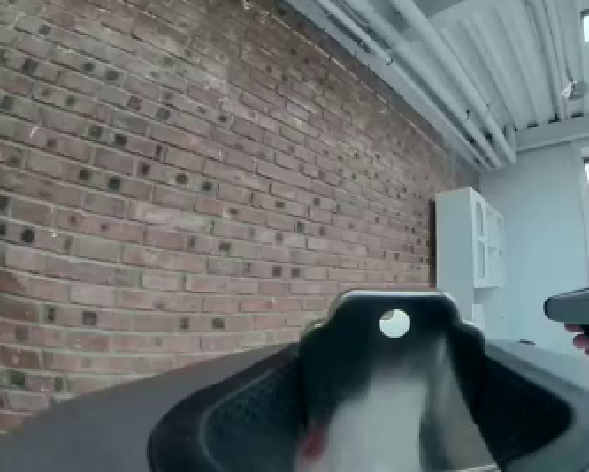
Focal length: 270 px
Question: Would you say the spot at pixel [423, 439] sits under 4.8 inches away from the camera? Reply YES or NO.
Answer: YES

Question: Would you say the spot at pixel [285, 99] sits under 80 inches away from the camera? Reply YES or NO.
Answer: YES

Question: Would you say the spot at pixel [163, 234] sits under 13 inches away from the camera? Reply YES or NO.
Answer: NO

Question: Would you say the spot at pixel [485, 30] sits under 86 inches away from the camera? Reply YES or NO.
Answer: YES

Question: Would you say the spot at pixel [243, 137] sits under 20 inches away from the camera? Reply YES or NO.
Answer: NO

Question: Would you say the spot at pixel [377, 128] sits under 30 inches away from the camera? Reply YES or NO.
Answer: NO

